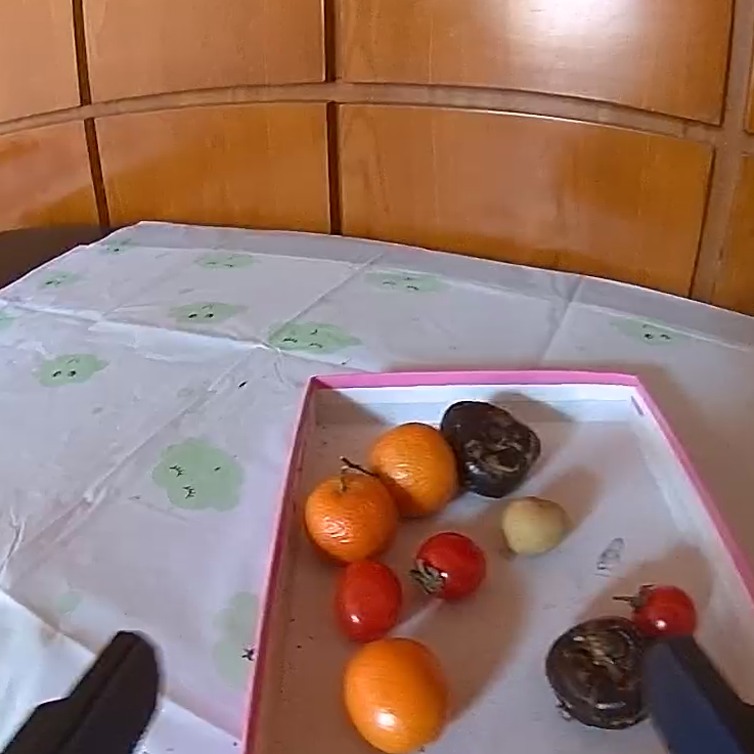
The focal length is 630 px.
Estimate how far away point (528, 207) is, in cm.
55.9
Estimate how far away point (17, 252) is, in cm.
69.1
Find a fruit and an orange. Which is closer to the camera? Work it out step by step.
Fruit: at (392, 678), depth ≈ 19.0 cm
Orange: at (414, 460), depth ≈ 27.6 cm
Comparison: 19.0 < 27.6
Closer to the camera: fruit
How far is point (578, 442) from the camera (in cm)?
34.1
